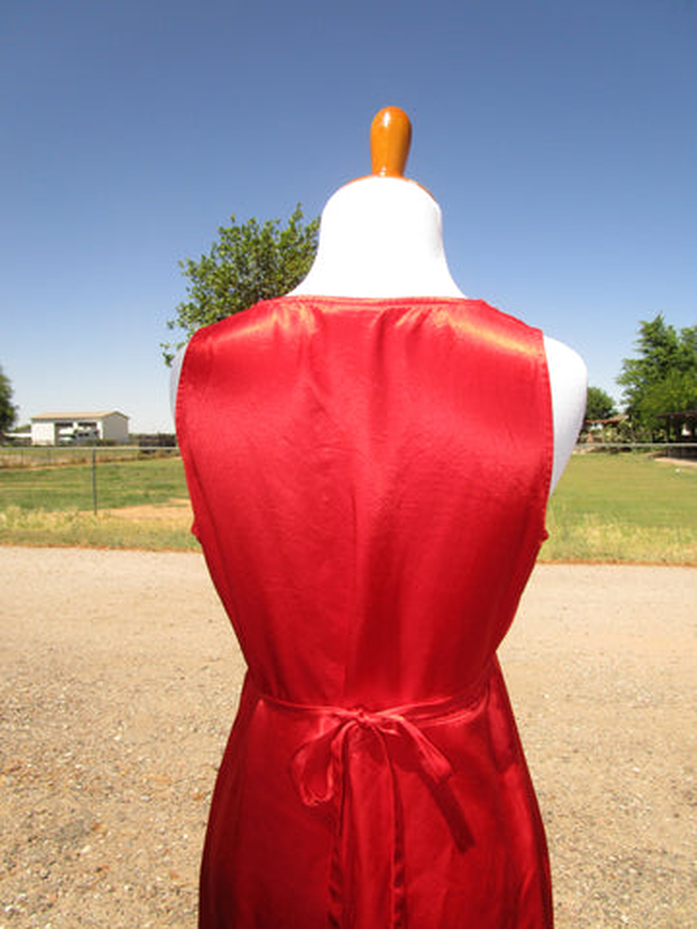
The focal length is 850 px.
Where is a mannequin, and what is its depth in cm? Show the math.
Location: (413, 262)
Edges: (339, 192), (579, 424)
Apparent span = sqrt((579 - 339)^2 + (424 - 192)^2) = 334 px
Actual span: about 31.8 cm
Depth = focal length * actual span / apparent span = 850 * 31.8 / 334 = 80.9 cm
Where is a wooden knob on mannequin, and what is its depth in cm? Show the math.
Location: (390, 142)
Edges: (388, 177), (392, 107)
Apparent span = sqrt((392 - 388)^2 + (177 - 107)^2) = 70 px
Actual span: about 7.0 cm
Depth = focal length * actual span / apparent span = 850 * 7.0 / 70 = 85.0 cm
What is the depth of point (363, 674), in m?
0.708
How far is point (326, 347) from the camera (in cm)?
69.8
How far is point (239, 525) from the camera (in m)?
0.718
